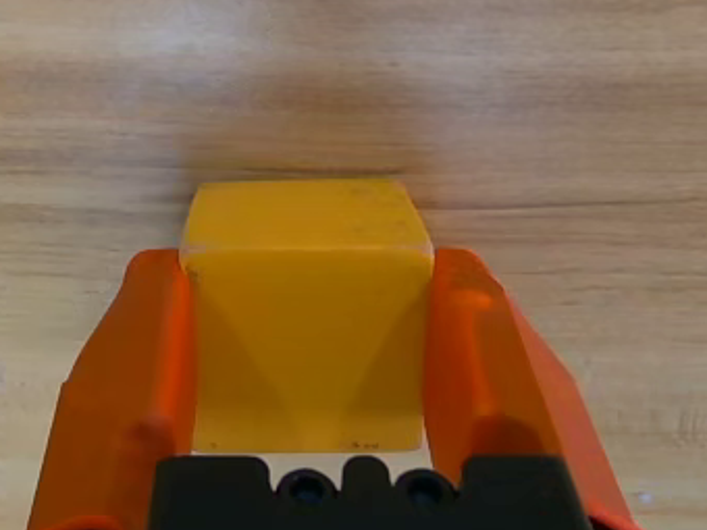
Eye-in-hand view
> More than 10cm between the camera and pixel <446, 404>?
Yes
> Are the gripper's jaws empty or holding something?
The jaws are holding something between them.
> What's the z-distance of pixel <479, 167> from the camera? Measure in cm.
Roughly 16.5cm.
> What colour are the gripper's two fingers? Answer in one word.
Orange
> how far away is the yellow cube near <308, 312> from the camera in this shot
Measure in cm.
It's roughly 13.5cm from the lens.
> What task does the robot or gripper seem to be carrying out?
Gripping a block
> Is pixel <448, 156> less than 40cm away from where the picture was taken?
Yes
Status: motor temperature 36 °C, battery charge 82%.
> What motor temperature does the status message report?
36 °C
